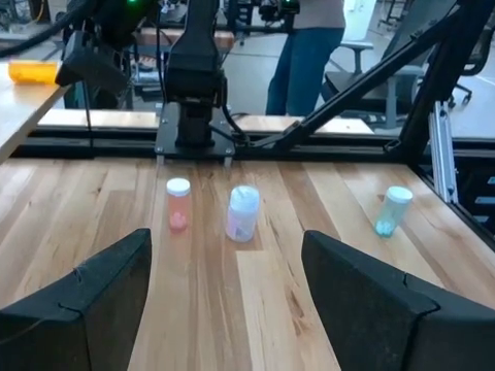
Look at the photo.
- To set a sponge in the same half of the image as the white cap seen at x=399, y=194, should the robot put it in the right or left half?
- right
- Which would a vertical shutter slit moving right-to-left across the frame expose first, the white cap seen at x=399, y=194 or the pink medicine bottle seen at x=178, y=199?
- the white cap
